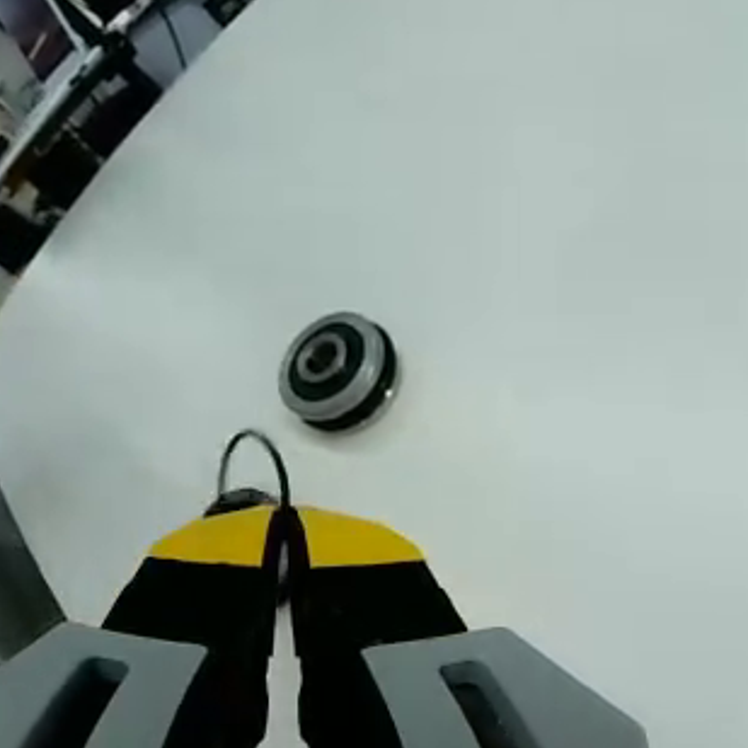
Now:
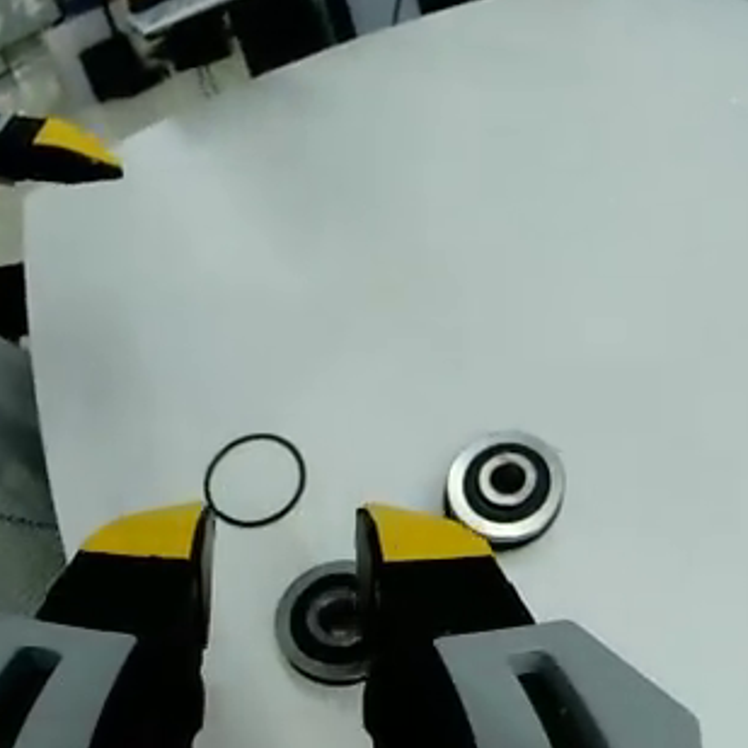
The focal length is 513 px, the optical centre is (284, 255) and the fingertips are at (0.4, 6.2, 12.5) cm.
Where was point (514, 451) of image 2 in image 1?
[326, 331]
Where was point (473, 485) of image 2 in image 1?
[295, 376]
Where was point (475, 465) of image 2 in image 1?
[296, 358]
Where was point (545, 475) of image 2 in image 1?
[357, 339]
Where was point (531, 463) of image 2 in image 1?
[339, 334]
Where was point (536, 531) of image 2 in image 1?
[371, 395]
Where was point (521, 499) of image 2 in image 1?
[338, 368]
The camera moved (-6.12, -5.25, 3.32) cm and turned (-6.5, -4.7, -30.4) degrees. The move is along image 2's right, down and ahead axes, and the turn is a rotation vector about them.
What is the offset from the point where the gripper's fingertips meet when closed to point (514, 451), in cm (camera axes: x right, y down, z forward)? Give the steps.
Match in image 1: (326, 331)
Lens distortion: too large to triangulate
Depth ≈ 15.6 cm
Right of the camera ≈ 8.0 cm
Down from the camera ≈ 6.8 cm
From the fingertips = (right, down, depth) − fingertips = (8.0, 6.8, 15.6) − (0.4, 6.2, 12.5) = (7.6, 0.6, 3.1) cm
Is that point where the fingertips would close? no
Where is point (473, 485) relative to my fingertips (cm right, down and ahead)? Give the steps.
Match in image 1: (295, 376)
Lens distortion: too large to triangulate
Depth ≈ 15.2 cm
Right of the camera ≈ 6.4 cm
Down from the camera ≈ 7.7 cm
From the fingertips = (right, down, depth) − fingertips = (6.4, 7.7, 15.2) − (0.4, 6.2, 12.5) = (6.0, 1.5, 2.7) cm
Is that point where the fingertips would close? no
